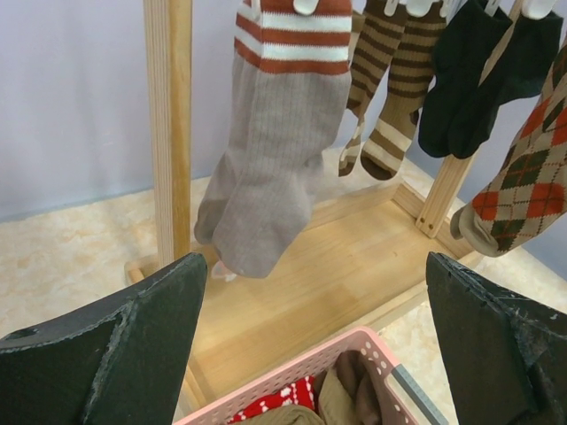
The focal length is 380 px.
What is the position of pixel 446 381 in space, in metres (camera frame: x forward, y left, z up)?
(0.529, -0.233, -0.242)

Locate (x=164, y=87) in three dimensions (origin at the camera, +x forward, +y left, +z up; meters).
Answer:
(0.278, 0.084, 0.089)

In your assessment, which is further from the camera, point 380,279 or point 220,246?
point 380,279

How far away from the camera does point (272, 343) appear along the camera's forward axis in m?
0.525

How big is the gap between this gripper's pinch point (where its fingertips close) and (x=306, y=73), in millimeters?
175

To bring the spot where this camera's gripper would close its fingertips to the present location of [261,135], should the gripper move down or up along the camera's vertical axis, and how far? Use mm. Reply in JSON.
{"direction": "up", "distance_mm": 79}

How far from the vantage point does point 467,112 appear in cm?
57.6

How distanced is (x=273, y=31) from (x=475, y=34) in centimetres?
40.1

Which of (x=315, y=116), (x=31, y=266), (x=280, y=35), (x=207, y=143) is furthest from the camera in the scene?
(x=207, y=143)

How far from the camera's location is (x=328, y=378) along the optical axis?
0.472m

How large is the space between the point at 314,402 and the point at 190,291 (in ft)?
1.263

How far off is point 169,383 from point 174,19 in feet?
0.719

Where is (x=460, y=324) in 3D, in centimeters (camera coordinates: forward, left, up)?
(10.8, -5.2, -3.3)

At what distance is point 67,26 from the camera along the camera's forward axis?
20.35 inches

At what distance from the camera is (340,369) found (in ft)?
1.591

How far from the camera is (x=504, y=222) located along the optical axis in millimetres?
401

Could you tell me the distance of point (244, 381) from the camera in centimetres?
48.1

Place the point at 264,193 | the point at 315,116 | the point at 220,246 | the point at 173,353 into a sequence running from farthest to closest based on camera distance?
the point at 220,246 → the point at 264,193 → the point at 315,116 → the point at 173,353

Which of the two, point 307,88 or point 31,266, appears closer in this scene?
point 307,88

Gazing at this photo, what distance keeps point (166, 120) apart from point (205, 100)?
16.69 inches

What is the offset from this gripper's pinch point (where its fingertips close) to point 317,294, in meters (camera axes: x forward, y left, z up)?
(0.451, -0.042, -0.109)

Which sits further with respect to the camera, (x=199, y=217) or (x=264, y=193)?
(x=199, y=217)

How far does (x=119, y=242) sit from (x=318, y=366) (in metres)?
0.361

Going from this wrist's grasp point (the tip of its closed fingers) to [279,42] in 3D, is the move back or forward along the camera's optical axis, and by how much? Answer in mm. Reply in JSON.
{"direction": "forward", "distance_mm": 114}

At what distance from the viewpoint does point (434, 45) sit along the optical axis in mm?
550

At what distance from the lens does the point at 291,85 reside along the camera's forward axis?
279 millimetres

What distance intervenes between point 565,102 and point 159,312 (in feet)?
1.313
